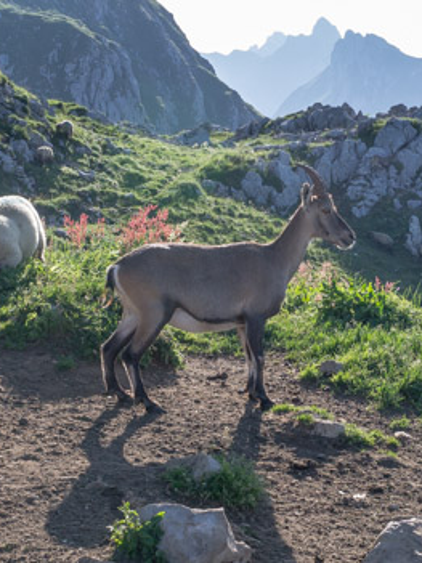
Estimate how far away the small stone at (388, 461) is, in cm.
657.4
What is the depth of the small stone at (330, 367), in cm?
889.5
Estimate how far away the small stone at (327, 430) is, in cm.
698.0
